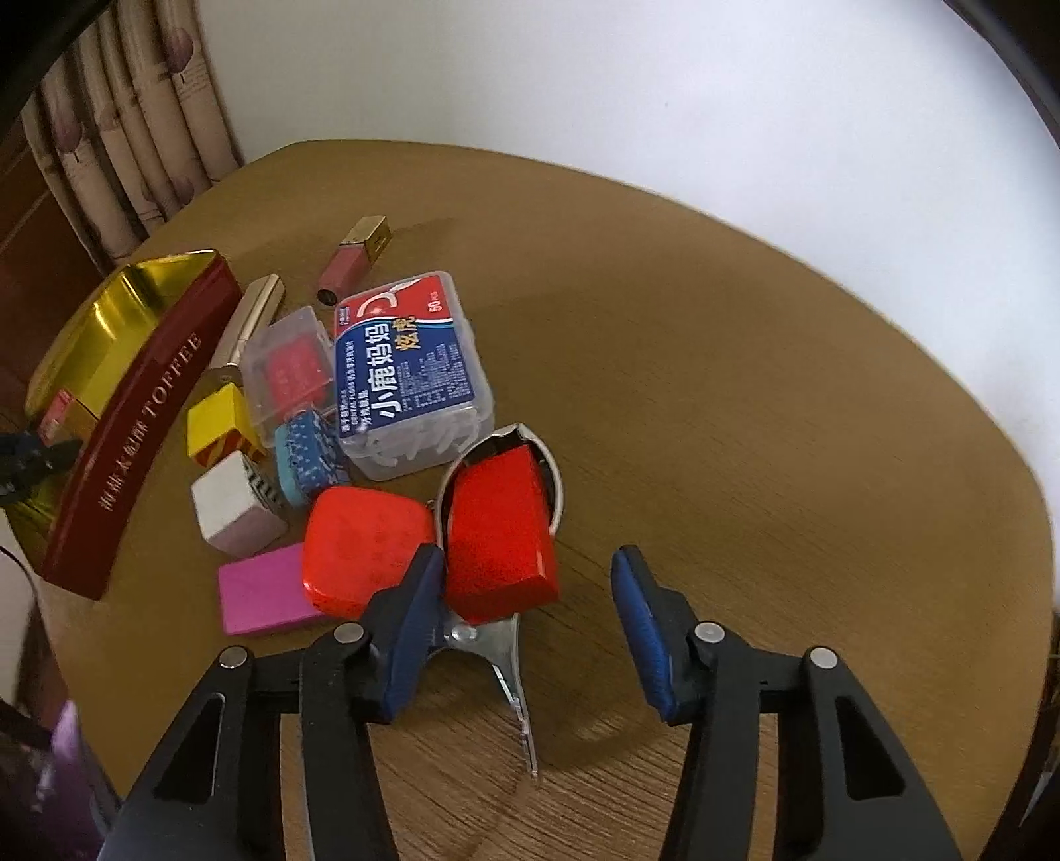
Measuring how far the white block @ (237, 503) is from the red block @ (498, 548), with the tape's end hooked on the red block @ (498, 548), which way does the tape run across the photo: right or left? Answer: Left
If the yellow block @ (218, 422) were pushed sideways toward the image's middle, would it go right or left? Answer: Right
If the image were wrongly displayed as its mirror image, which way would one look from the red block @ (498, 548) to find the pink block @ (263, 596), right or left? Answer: Right
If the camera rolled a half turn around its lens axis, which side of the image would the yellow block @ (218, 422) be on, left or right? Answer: Right
